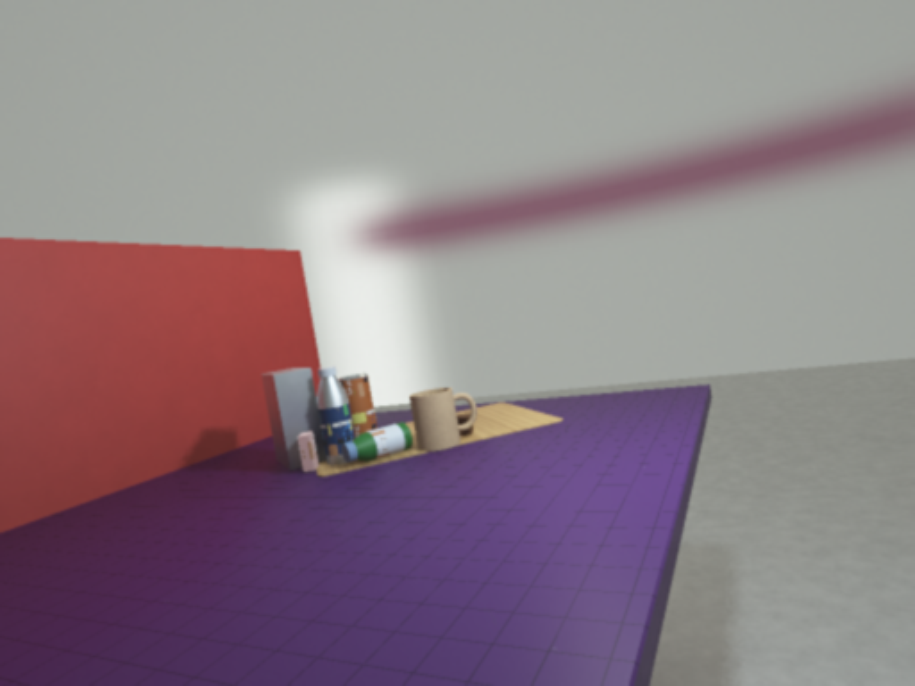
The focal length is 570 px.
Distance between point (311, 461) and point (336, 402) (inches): 4 inches
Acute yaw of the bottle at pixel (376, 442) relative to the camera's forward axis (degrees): 55°
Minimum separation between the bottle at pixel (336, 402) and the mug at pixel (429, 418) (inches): 4 inches
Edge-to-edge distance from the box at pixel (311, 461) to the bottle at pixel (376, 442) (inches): 2 inches
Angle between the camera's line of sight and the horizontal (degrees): 3°
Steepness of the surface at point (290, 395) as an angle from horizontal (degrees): 90°
